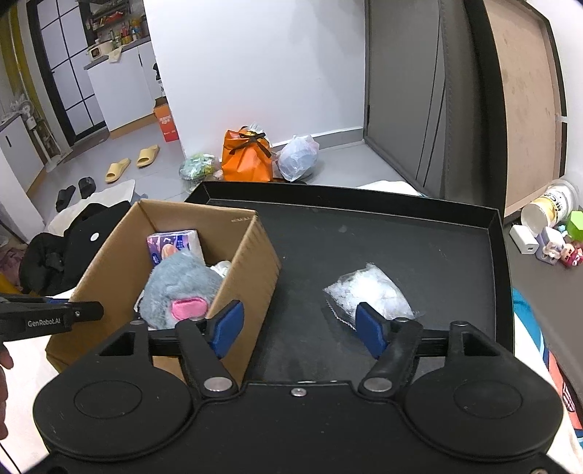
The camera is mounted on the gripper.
Which lies at a shorter distance from the camera: the spot at pixel x=312, y=248 or the spot at pixel x=80, y=178? Answer in a sentence.
Answer:
The spot at pixel x=312, y=248 is nearer the lens.
What's the depth of the spot at pixel x=310, y=52 in this frame? Tell me briefly.
Answer:
About 96.6 cm from the camera.
Depth to the spot at pixel x=301, y=335, please. Answer in a sentence.
Answer:
The depth is 24.7 cm.
How far off is the spot at pixel x=273, y=113 from whoever took this picture? Answer in a sentence.
Answer:
It's roughly 112.9 cm from the lens.
From the camera, how far is the spot at pixel x=203, y=138? Tell me briefly.
Answer:
Around 109.6 cm.
